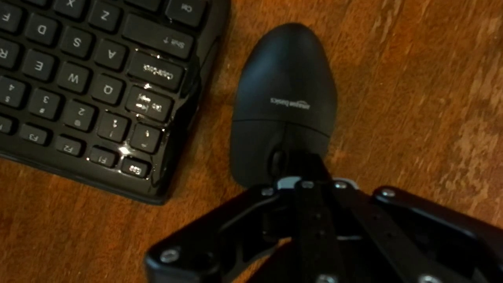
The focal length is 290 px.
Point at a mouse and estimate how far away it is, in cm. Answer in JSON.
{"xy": [284, 83], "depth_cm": 15.7}
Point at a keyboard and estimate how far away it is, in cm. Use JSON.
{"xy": [78, 78], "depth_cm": 15.8}
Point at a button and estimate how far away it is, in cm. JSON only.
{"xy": [306, 139], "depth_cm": 16.3}
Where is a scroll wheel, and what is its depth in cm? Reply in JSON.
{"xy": [278, 162], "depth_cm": 16.6}
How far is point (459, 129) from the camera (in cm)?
19.9
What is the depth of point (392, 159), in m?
0.199
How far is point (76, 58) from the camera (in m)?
0.160
